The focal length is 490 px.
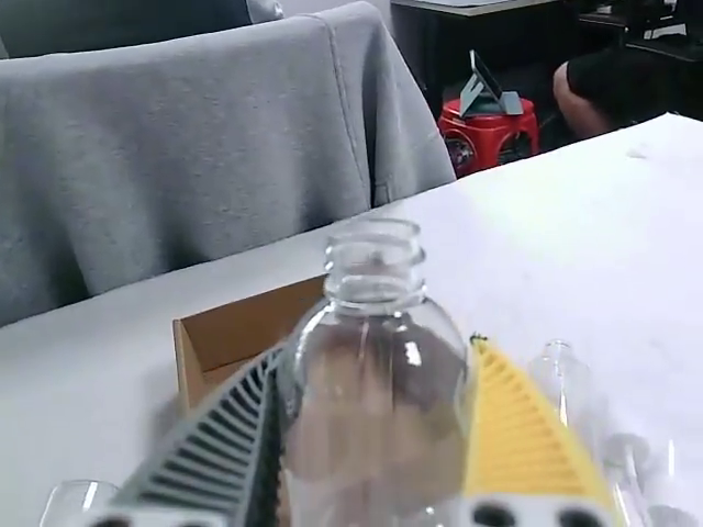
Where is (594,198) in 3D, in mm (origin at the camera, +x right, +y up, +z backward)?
(252, 70, -516)

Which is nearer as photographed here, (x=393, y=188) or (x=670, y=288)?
(x=670, y=288)

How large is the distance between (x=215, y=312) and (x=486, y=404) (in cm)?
25.3

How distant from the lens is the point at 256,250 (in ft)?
1.566

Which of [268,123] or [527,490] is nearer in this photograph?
[527,490]

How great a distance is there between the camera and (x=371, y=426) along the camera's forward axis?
0.099 m

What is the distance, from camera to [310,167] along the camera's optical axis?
0.470 metres

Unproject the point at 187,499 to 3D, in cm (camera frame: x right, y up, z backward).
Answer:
(-2.6, -3.6, -7.8)

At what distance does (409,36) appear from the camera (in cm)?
185.7

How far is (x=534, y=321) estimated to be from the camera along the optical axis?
1.202 ft

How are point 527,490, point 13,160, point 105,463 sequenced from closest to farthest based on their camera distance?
point 527,490, point 105,463, point 13,160

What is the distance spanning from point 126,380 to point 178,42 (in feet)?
0.819

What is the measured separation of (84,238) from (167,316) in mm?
96

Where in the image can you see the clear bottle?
[372, 374]

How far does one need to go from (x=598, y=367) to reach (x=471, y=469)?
283mm

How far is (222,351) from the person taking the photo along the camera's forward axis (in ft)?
1.117

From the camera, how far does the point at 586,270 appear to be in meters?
0.417

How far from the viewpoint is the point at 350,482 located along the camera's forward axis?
0.102 m
